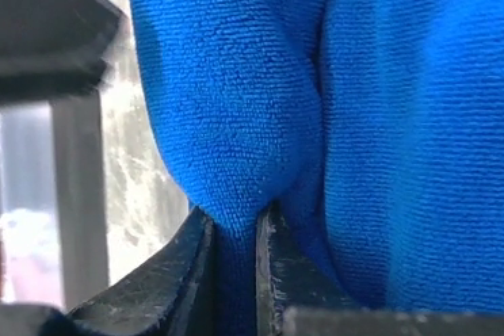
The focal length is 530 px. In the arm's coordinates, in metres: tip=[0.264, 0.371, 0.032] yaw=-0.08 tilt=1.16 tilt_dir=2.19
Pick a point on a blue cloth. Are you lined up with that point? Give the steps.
Blue cloth: at (407, 27)
Where the gripper would land, going straight down: (282, 206)
Offset right in the picture ~ 0.045 m
Offset up in the picture ~ 0.047 m
Picture right, in the arm's axes = (cos(yaw), sin(yaw)) = (cos(-0.08), sin(-0.08)) = (0.997, -0.080)
Picture up, in the arm's axes = (-sin(yaw), cos(yaw)) = (0.080, 0.997)
Move = offset right * picture right + offset up * picture up = 0.045 * (0.997, -0.080) + 0.047 * (0.080, 0.997) = (0.049, 0.043) m
Target = tip + move = (0.264, 0.371) + (0.049, 0.043) = (0.313, 0.414) m
Distance to move = sqrt(0.049**2 + 0.043**2) = 0.065 m
Lined up (within 0.02 m)? 0.065 >= 0.02, so no
